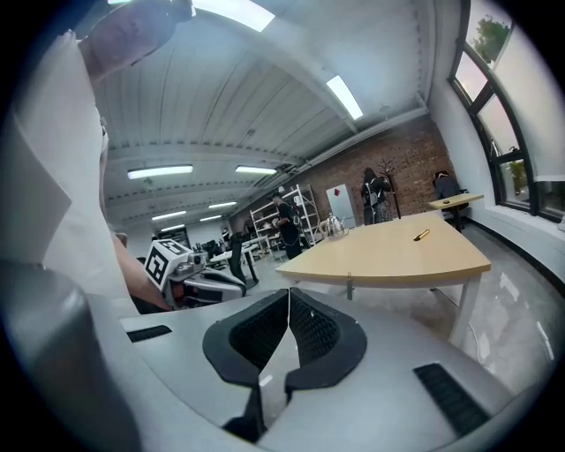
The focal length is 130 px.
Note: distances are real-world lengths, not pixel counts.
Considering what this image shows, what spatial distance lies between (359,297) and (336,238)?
75.5 cm

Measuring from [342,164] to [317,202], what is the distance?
1.329 metres

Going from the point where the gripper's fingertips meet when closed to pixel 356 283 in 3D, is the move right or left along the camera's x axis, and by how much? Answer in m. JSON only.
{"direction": "right", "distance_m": 0.267}

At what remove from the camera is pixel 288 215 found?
2085 millimetres

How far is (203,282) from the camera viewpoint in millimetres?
178

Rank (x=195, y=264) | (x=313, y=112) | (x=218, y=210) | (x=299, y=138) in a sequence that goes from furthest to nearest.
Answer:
(x=218, y=210), (x=299, y=138), (x=313, y=112), (x=195, y=264)

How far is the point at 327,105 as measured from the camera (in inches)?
71.92

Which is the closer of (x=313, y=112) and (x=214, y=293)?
(x=214, y=293)

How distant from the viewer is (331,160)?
11.281 feet

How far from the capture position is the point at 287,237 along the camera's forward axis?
2.173m

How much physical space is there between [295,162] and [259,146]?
4.179 ft

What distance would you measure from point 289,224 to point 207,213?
4179mm

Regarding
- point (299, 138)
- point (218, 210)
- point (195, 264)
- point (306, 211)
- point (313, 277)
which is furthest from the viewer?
point (218, 210)

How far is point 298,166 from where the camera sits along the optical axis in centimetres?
384.5

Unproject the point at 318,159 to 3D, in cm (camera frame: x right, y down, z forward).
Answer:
(82.1, -184.4, 341.5)

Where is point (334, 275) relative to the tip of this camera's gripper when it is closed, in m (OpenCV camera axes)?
(0.194, 0.151, 0.406)

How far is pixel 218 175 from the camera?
3.328 meters

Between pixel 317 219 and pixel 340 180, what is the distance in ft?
4.394

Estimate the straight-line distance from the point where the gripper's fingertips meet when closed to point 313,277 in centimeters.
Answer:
54.1

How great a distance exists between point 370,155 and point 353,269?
11.203 feet

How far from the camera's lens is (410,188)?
7.590 feet

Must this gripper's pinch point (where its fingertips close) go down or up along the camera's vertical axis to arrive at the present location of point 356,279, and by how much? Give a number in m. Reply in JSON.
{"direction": "down", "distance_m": 0.147}

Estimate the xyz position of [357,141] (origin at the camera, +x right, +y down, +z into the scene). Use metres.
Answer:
(1.681, -2.072, 2.743)

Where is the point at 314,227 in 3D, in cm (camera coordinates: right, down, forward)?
(80.9, 3.9, 406.1)

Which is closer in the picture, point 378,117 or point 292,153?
point 378,117

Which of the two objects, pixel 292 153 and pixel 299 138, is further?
pixel 292 153

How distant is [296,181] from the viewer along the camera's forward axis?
4.392 meters
